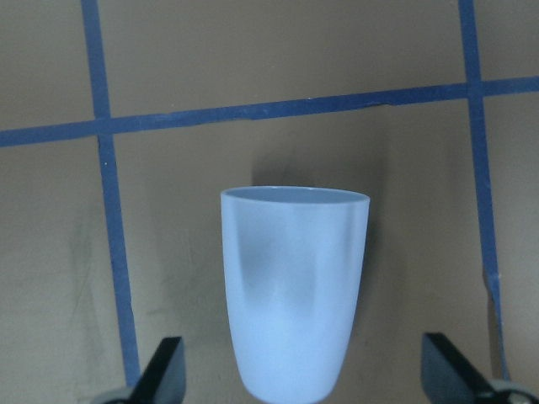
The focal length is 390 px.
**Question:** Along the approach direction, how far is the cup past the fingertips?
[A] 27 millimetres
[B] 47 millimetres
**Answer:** A

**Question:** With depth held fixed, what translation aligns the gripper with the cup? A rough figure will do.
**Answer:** left: 1 millimetre, up: 16 millimetres

